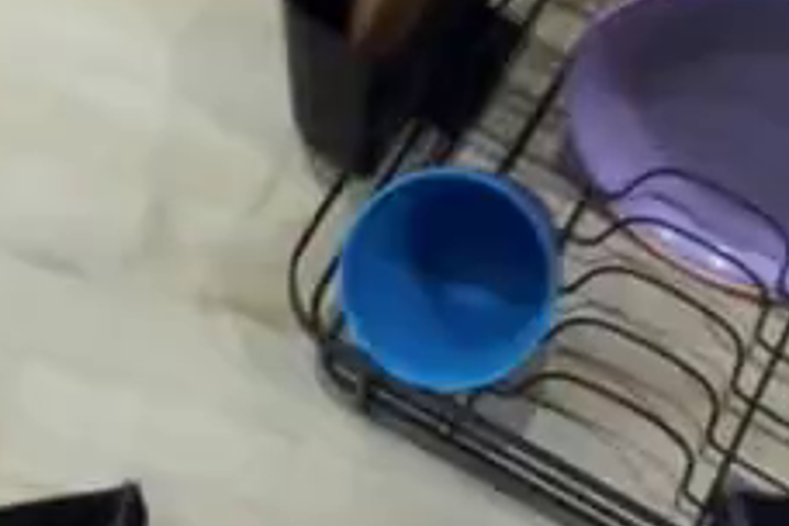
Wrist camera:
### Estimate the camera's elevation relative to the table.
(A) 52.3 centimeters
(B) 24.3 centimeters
(A)

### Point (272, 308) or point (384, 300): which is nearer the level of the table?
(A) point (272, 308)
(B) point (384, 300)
(A)

